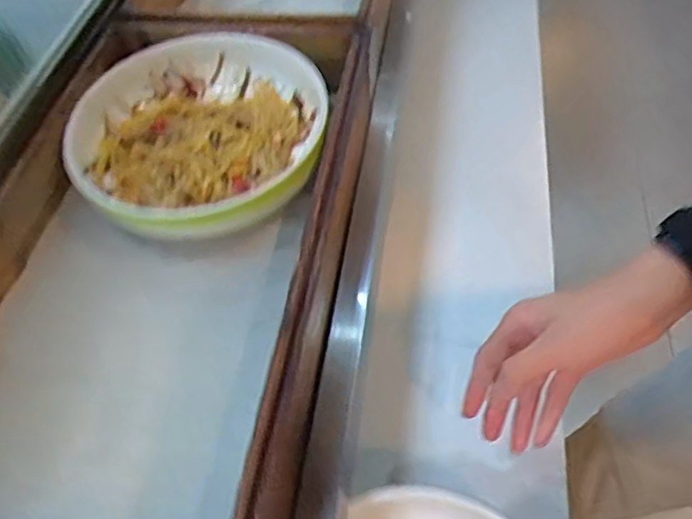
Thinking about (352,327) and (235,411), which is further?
(352,327)

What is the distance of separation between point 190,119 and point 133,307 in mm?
221

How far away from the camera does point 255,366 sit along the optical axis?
45.9 cm

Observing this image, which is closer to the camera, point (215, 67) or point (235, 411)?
point (235, 411)

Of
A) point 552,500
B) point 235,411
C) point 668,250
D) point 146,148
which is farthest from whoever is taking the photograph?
point 146,148

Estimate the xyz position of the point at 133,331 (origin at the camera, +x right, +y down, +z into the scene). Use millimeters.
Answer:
(-181, 62, 485)

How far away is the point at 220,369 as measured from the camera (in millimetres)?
469

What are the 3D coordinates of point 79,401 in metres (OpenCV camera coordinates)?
(-0.211, 0.113, 0.453)

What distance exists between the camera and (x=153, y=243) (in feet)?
1.665

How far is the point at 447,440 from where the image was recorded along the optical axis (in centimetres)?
55.2

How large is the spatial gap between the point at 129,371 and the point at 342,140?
0.931 feet

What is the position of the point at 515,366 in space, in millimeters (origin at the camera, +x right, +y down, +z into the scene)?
(123, 78, 414)

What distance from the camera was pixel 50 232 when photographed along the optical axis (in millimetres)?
517

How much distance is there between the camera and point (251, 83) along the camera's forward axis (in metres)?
0.633

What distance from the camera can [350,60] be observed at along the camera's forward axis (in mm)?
563

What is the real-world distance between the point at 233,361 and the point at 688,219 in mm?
354

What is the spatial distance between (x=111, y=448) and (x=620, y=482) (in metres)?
0.692

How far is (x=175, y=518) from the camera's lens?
0.403 meters

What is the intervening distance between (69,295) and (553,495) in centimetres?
46.4

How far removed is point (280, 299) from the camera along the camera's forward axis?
0.481m

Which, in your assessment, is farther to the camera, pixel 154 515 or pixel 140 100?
pixel 140 100

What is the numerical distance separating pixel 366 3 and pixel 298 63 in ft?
0.450

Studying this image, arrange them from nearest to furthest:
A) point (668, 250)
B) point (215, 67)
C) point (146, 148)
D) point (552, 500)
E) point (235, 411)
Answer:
1. point (668, 250)
2. point (235, 411)
3. point (552, 500)
4. point (146, 148)
5. point (215, 67)
